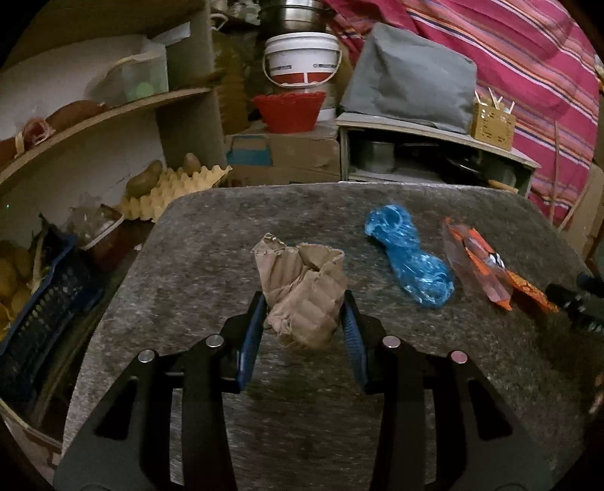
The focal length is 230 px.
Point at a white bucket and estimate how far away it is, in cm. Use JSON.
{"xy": [298, 58], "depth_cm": 65.6}
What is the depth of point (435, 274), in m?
0.18
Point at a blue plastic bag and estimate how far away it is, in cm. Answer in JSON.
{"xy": [424, 277], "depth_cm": 18.4}
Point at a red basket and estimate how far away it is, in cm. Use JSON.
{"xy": [286, 113], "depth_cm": 62.0}
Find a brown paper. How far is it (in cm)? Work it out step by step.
Position in the image: (302, 280)
Opposite edges: (261, 286), (341, 302)
Apparent size = sqrt((341 - 261)^2 + (302 - 286)^2) = 82 px
Physical size: about 3.8 cm
Distance from the camera = focal length * physical size / apparent size = 230 * 3.8 / 82 = 10.7 cm
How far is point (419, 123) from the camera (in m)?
0.66
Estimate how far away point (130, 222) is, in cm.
50.0
